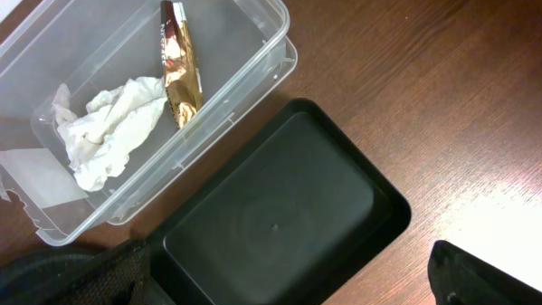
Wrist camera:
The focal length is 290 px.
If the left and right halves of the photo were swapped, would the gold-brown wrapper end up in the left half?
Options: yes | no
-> no
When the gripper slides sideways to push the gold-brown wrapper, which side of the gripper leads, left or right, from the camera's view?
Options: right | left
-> left
